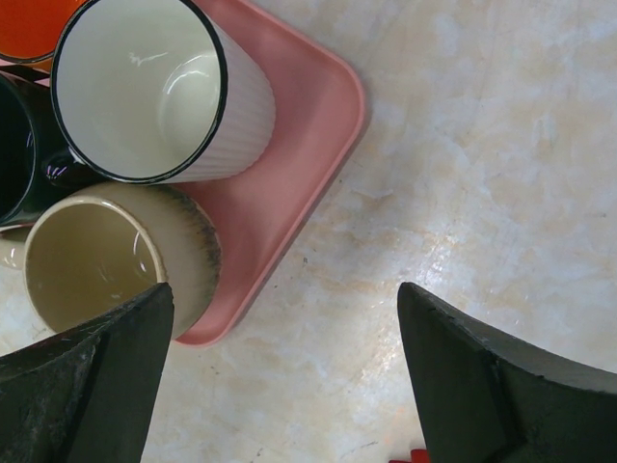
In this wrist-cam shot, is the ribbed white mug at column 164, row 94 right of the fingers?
no
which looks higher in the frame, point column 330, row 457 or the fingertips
the fingertips
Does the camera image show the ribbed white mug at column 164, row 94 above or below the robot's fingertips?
above
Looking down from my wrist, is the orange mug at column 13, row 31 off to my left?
yes
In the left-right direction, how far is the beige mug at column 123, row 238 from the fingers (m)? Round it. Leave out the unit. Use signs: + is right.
-0.10
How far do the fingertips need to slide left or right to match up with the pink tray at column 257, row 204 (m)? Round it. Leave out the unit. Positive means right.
-0.02
